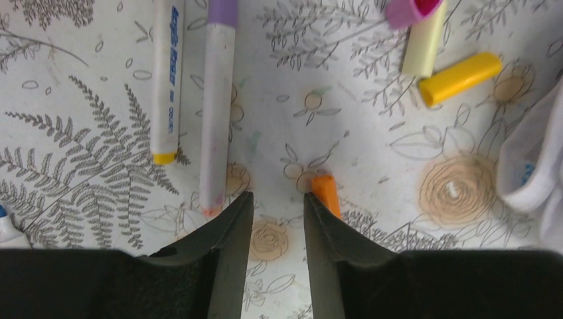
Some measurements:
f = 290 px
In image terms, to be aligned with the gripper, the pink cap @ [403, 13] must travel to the left.
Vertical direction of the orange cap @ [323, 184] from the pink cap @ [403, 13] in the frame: down
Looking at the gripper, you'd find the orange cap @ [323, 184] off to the right in this shot.
